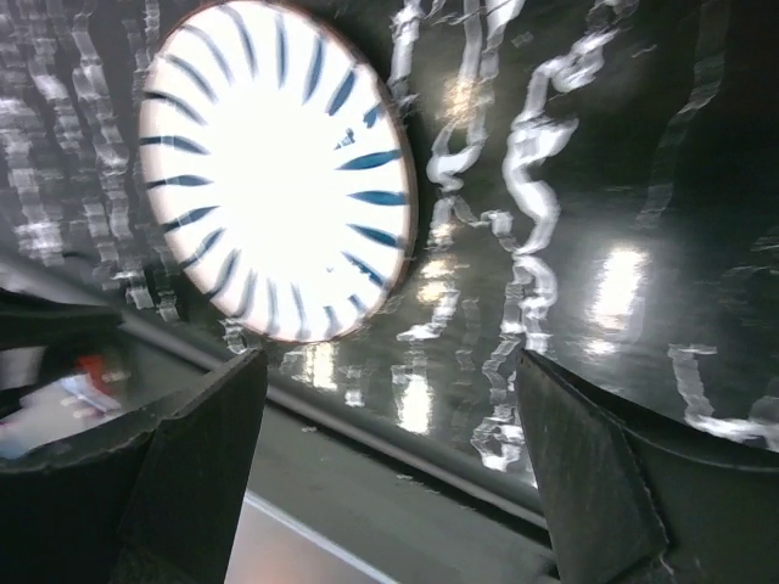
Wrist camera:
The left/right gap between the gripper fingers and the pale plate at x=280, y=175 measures 68 mm to the left.
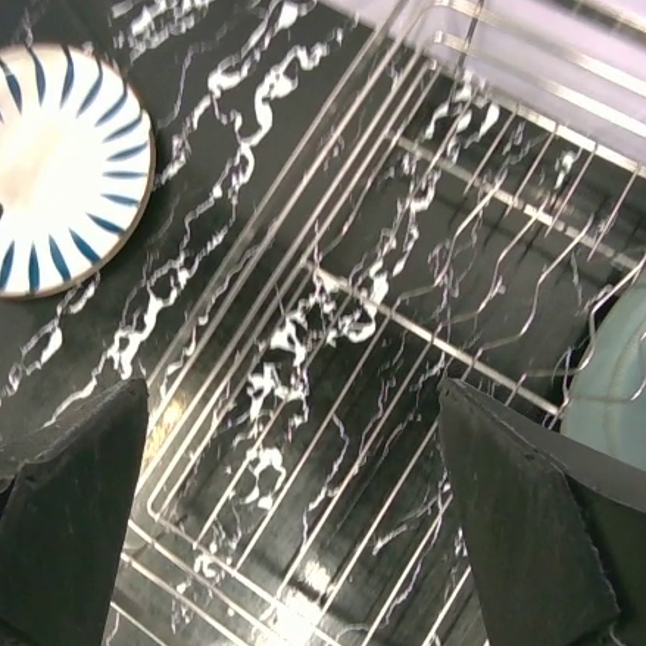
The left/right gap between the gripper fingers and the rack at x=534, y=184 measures 172 mm to the right.
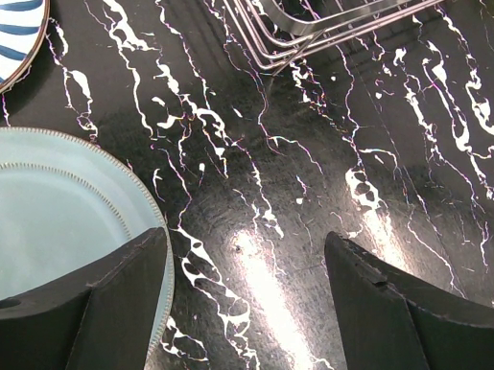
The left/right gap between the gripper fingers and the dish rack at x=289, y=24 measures 25 mm to the right.
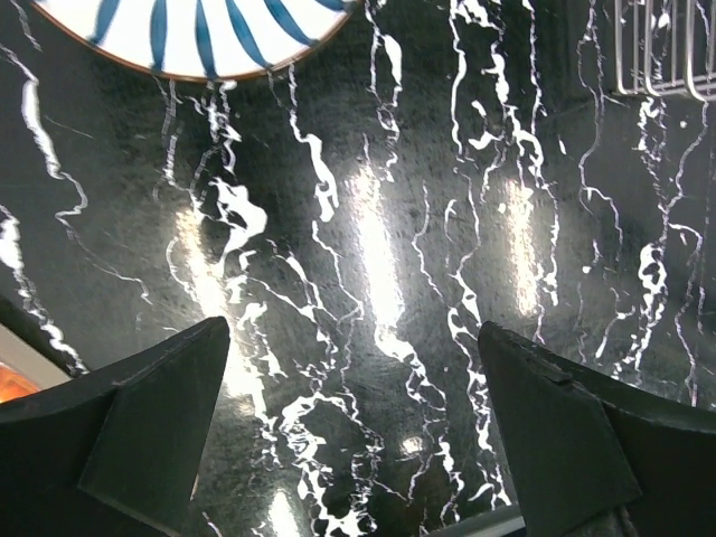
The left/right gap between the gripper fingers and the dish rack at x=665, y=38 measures 210 mm to the right.
